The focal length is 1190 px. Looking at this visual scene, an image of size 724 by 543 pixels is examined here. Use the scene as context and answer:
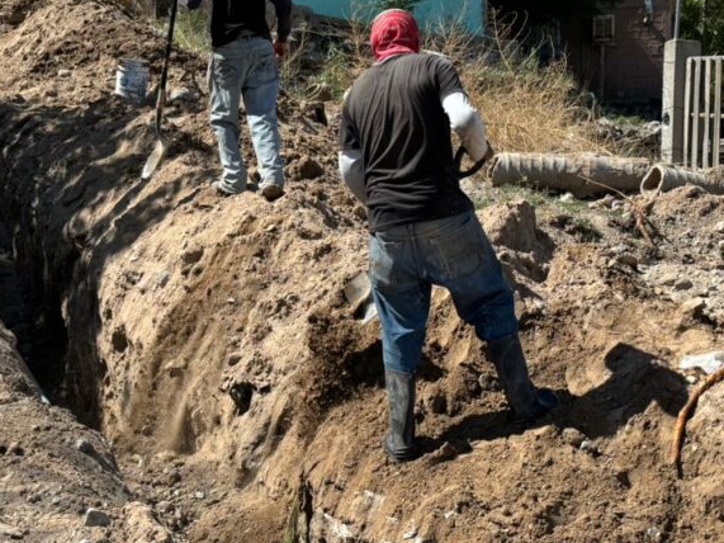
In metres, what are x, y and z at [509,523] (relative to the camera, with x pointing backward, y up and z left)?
(-4.25, -0.87, -0.50)

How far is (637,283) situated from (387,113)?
1.72 metres

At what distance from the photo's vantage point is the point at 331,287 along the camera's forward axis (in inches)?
224

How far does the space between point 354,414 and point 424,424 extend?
353 millimetres

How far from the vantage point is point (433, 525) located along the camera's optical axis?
4.35 m

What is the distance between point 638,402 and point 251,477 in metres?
1.86

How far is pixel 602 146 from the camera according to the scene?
476 inches

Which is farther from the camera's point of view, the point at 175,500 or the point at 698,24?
the point at 698,24

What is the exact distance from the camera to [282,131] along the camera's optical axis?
9140 mm

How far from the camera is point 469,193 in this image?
8.79m

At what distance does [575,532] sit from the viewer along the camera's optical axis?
4.16 meters

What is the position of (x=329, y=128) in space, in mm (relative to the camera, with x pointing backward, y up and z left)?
(-10223, 1222, 285)

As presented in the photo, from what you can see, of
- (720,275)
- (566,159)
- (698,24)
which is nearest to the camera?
(720,275)

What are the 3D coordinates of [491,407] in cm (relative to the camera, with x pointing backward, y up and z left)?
(-482, -54, -50)

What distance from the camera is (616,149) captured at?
1253 centimetres

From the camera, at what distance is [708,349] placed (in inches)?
189

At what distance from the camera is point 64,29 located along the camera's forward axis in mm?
11977

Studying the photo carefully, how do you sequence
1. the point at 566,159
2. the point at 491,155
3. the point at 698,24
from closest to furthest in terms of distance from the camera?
the point at 491,155 < the point at 566,159 < the point at 698,24

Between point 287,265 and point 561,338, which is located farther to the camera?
point 287,265

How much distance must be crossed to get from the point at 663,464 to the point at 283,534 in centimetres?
169

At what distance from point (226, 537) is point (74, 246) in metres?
3.46

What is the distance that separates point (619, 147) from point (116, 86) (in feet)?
18.7

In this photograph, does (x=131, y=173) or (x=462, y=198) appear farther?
(x=131, y=173)
